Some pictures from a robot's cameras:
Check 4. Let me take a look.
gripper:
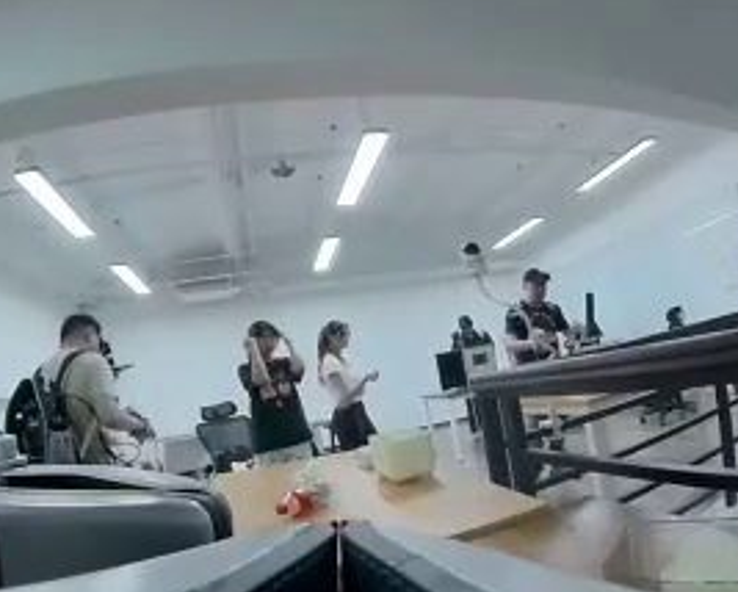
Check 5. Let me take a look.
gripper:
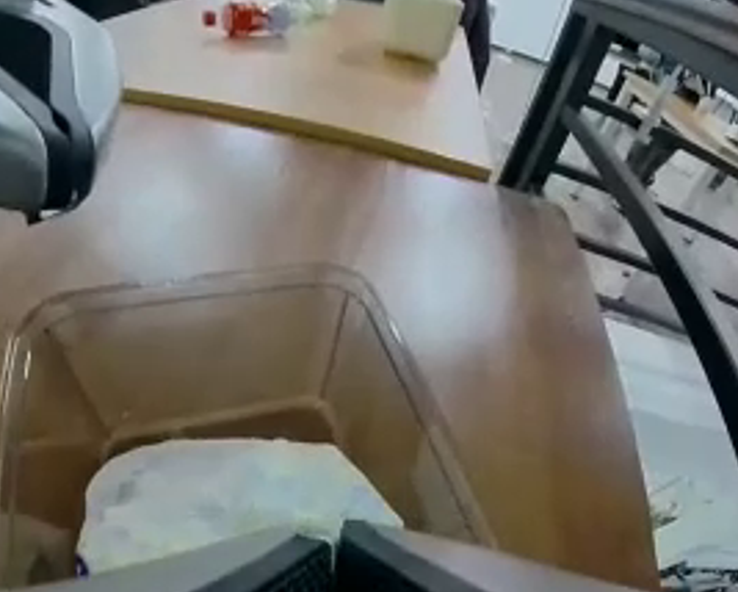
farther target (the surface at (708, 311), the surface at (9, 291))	the surface at (708, 311)
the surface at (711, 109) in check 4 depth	2092 millimetres
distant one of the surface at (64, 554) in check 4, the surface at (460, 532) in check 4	the surface at (460, 532) in check 4
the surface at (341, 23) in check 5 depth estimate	943 millimetres
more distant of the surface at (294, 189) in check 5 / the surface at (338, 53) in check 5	the surface at (338, 53) in check 5
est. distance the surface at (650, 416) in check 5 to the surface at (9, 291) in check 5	1577 millimetres
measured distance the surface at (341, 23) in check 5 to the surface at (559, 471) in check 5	1068 millimetres
